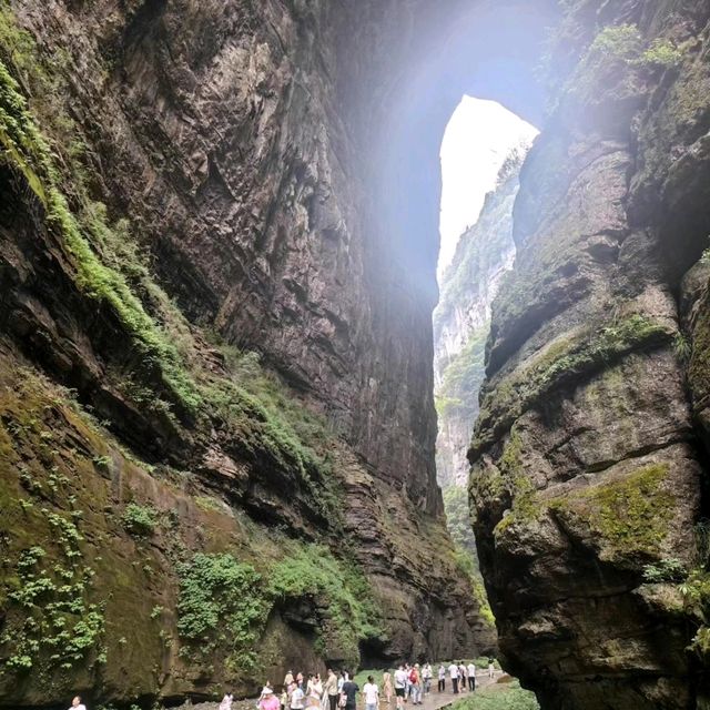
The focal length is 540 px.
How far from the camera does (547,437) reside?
1145 centimetres

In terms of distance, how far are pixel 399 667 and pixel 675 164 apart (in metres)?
19.4

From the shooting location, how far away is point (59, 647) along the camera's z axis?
7.44 metres

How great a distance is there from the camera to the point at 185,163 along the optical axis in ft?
59.6

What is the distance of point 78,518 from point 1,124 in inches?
252

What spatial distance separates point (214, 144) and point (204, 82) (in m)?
2.21

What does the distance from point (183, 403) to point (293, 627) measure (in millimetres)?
7017

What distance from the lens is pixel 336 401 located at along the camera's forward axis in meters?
27.2

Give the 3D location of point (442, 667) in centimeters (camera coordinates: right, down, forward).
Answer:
(339, 1216, 2084)

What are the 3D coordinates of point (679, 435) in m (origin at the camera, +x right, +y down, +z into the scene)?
(5.44, 1.35, 8.97)

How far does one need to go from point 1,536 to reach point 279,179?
743 inches

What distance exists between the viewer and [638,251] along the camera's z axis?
11.9 metres

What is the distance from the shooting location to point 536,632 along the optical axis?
10.1 metres

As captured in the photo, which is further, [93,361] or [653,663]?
[93,361]

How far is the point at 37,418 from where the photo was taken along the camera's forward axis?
827 cm

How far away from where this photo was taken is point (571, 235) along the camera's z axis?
1452 cm

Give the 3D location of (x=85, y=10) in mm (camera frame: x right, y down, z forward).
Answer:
(-7678, -9831, 15273)

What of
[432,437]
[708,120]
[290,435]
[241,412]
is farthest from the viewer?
[432,437]

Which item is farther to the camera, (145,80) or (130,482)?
(145,80)

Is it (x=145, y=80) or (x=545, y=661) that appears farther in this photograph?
(x=145, y=80)

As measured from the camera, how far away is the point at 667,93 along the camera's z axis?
1214 cm

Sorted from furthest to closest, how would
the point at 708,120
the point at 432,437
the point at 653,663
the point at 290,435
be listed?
the point at 432,437
the point at 290,435
the point at 708,120
the point at 653,663

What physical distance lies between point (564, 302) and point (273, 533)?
1076 cm
